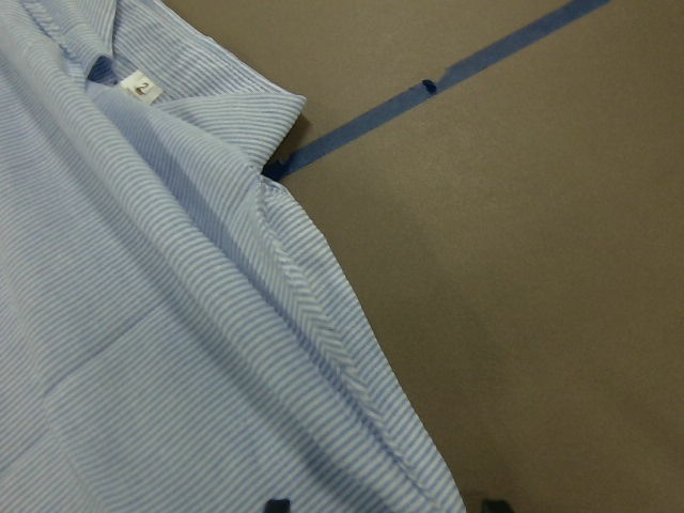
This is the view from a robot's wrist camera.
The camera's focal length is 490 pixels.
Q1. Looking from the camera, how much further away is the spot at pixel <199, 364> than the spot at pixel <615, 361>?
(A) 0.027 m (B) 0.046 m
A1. (A) 0.027 m

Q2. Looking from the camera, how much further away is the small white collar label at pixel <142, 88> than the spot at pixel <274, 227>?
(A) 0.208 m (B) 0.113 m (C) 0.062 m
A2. (C) 0.062 m

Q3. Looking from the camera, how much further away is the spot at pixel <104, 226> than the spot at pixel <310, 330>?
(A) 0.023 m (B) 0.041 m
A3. (B) 0.041 m

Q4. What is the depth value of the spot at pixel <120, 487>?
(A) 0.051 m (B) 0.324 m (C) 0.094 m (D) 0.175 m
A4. (D) 0.175 m

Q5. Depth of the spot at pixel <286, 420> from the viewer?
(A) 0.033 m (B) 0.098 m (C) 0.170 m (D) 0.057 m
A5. (C) 0.170 m

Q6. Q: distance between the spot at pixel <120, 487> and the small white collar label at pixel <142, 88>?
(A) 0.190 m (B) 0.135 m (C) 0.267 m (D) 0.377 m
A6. (A) 0.190 m

